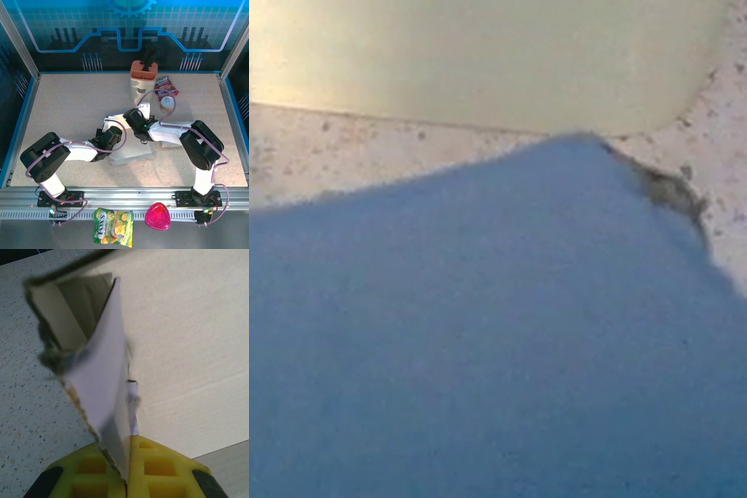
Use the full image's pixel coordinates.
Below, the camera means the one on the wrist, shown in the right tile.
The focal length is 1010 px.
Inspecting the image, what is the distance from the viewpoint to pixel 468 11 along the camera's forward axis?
0.612 feet

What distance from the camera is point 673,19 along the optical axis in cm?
18.9

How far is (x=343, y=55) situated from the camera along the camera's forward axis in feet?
0.659

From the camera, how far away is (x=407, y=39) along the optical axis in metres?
0.195

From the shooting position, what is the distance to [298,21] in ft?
0.638

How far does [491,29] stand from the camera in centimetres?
19.0

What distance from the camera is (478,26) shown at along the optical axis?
19.0 cm
